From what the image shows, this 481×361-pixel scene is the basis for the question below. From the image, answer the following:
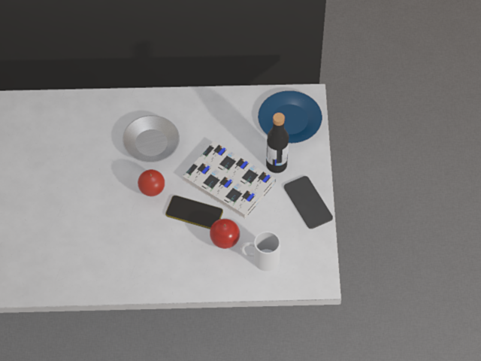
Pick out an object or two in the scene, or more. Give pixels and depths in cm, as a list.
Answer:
- bottle (277, 146): 451.2 cm
- plate (294, 112): 473.5 cm

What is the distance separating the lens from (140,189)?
4.549m

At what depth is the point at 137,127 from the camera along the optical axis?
4692 millimetres

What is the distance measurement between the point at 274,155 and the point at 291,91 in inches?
11.24

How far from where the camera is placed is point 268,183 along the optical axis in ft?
15.037

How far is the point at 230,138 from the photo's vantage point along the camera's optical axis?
4.689 meters

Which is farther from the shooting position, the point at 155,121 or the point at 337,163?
the point at 337,163

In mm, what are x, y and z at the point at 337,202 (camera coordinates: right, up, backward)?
(327, -74, -5545)

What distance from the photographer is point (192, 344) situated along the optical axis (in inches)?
206.81

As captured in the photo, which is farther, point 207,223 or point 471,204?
point 471,204

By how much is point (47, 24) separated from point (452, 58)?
5.448ft

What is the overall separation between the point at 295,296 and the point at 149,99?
0.763m

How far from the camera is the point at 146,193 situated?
454.4cm

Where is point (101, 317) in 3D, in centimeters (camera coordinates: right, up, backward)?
(-44.6, -43.8, -530.4)

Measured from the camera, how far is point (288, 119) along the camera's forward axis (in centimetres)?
472.2

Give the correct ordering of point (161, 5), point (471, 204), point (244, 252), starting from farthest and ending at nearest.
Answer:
point (471, 204)
point (161, 5)
point (244, 252)

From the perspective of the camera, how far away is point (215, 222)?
4.463 m

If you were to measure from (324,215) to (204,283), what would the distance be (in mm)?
389
